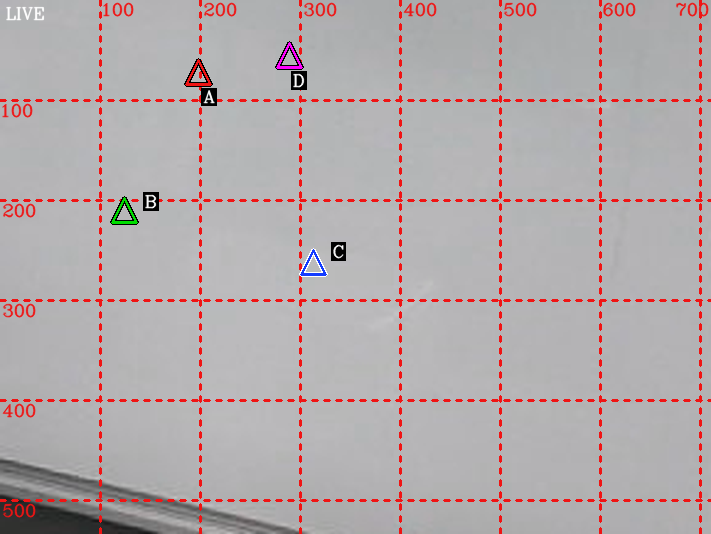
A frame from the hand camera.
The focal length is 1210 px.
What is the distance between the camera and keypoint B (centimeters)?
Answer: 42.2 cm
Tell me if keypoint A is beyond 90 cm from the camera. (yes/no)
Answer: no
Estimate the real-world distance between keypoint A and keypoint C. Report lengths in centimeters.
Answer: 7.3 cm
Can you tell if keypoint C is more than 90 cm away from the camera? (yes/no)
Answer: no
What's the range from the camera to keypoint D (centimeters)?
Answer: 38.2 cm
